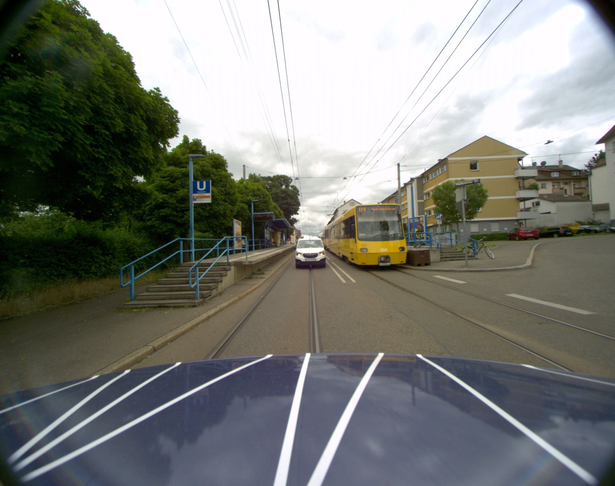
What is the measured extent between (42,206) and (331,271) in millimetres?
10218

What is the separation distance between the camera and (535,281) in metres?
7.06

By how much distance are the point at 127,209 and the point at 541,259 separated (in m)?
18.2

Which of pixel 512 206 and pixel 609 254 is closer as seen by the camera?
pixel 609 254

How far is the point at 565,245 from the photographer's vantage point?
49.9 feet

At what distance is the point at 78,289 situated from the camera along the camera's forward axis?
7.04 meters

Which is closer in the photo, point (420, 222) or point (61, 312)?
point (61, 312)

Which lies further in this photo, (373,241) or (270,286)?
(373,241)

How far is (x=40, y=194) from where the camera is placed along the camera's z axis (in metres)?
4.69

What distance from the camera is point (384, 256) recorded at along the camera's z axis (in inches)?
407

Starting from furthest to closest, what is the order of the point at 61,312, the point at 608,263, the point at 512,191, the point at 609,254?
the point at 512,191
the point at 609,254
the point at 608,263
the point at 61,312

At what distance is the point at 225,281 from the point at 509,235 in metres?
32.6

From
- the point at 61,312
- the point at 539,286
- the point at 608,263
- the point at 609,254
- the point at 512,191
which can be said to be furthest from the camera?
the point at 512,191

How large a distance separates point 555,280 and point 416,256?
181 inches

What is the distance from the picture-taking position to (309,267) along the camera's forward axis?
538 inches

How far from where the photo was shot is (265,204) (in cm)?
1982

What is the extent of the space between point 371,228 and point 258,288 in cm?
1068

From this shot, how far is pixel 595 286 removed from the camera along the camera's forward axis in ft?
20.4

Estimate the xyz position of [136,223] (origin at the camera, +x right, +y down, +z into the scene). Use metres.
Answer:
(-9.19, -1.19, 11.53)

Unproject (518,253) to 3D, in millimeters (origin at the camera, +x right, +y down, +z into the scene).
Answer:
(13304, 478, 13688)

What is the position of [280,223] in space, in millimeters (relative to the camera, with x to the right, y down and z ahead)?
(-3269, -2570, 25218)

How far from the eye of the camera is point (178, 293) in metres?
5.86

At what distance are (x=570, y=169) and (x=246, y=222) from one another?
7671cm
